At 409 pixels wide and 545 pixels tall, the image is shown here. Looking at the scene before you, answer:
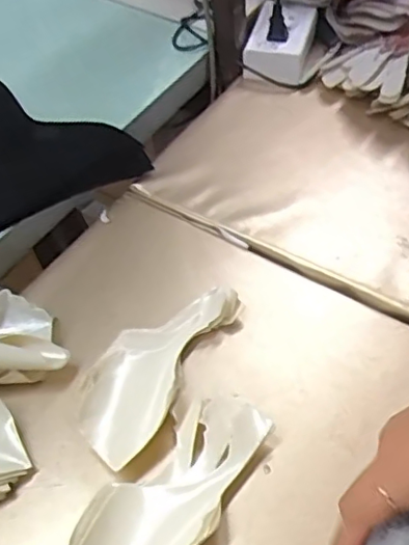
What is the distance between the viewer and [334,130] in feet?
2.38

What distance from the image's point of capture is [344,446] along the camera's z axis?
0.48 m

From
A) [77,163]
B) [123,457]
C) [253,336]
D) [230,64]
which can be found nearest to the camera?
[123,457]

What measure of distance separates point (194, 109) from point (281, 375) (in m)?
0.40

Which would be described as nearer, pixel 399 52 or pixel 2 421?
pixel 2 421

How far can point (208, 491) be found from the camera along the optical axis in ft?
1.43

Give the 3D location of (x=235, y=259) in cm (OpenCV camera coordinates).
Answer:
(3.1, -1.1, 62.0)

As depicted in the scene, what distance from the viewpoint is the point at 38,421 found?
1.692 ft

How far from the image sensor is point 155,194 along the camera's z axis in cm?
67.2

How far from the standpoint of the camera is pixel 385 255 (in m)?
0.60

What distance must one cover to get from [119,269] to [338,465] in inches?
11.24

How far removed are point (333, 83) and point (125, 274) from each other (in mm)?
348

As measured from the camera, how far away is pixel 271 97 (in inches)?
30.28

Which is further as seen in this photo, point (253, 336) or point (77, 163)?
point (77, 163)

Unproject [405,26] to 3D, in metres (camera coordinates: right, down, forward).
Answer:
(0.255, -0.305, 0.826)

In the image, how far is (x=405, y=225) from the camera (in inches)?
24.39

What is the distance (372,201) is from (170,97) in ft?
0.89

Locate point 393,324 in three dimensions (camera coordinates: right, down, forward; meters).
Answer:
(0.174, 0.048, 0.555)

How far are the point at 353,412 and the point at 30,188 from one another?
0.38m

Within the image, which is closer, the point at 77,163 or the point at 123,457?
the point at 123,457

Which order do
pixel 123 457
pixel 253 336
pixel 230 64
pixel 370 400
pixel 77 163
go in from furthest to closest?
pixel 230 64, pixel 77 163, pixel 253 336, pixel 370 400, pixel 123 457

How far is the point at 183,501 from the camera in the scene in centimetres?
43.4

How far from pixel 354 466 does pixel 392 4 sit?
1.982 ft
